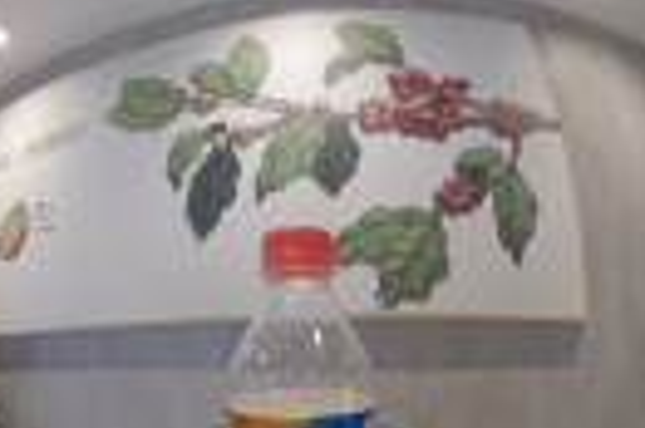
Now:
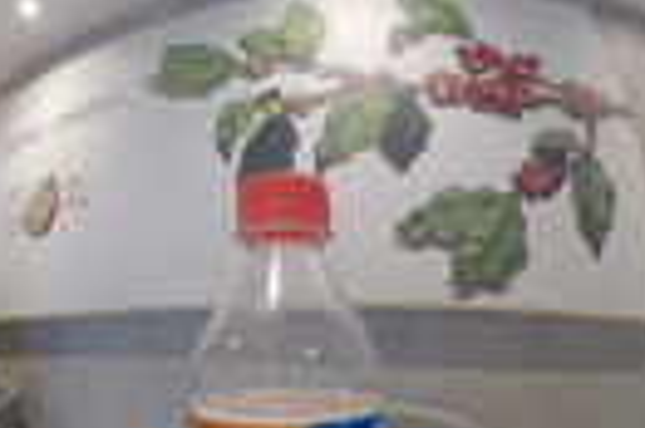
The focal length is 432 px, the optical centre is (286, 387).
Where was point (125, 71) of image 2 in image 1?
[87, 102]
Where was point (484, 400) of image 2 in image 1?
[413, 399]
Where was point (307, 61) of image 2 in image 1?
[250, 95]
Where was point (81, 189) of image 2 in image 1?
[48, 215]
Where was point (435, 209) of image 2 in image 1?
[362, 228]
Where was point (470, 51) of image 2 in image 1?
[401, 78]
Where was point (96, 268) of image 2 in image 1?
[62, 288]
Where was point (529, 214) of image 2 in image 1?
[450, 228]
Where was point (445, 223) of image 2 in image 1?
[371, 241]
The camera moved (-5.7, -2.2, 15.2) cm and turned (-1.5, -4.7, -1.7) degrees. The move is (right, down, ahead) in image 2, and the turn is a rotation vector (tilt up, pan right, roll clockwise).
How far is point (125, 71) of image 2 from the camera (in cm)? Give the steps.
Match in image 1: (87, 102)
Lens distortion: too large to triangulate
Depth ~ 122.9 cm
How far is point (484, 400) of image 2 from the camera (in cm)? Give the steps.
Match in image 1: (413, 399)
Lens distortion: too large to triangulate
Depth ~ 113.7 cm
